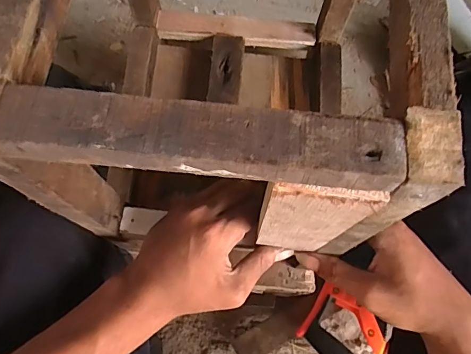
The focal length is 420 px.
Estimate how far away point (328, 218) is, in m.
0.259
